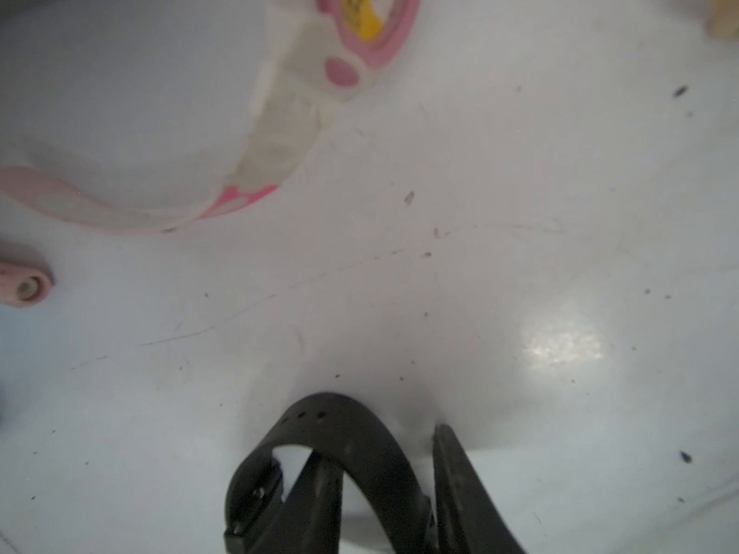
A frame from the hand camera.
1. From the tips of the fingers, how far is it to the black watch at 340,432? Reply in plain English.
Distance is 2.1cm.
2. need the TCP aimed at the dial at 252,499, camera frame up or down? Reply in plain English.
Down, in the image.
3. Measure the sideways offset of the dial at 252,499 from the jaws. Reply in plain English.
Just about 4.8cm left.
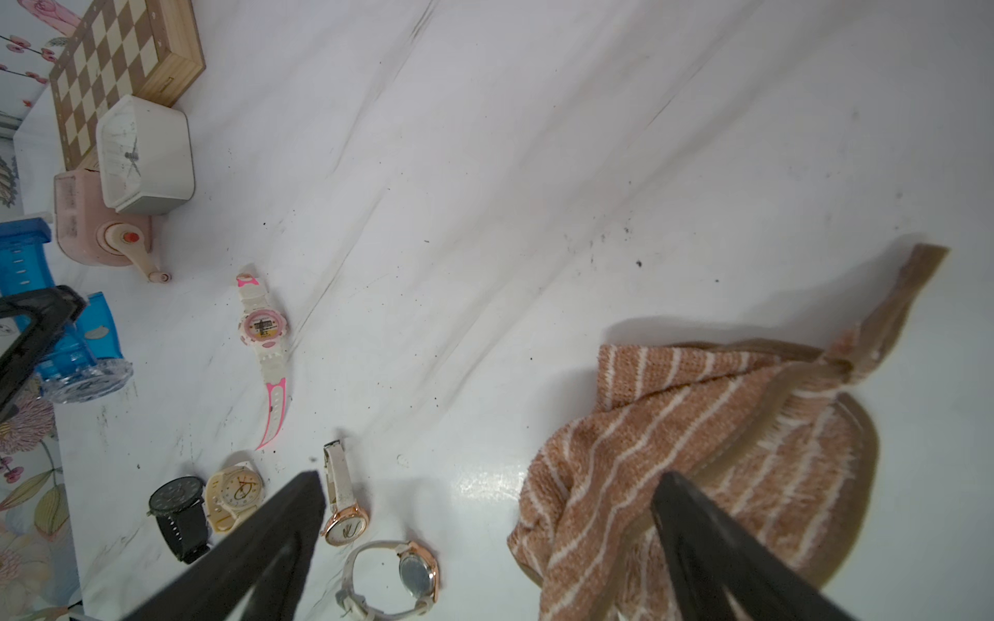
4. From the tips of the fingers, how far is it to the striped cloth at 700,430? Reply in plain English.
Distance is 11.0cm.
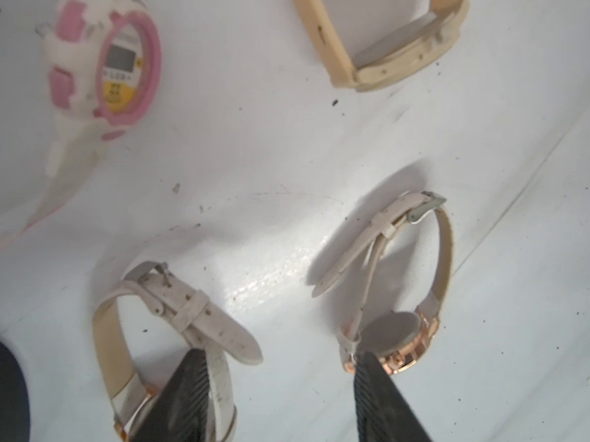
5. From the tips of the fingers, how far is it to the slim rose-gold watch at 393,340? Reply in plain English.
Distance is 4.7cm.
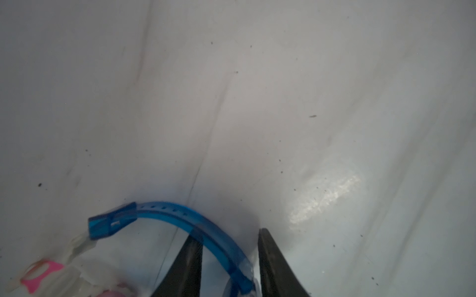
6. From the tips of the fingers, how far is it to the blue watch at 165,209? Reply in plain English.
Distance is 4.3cm.
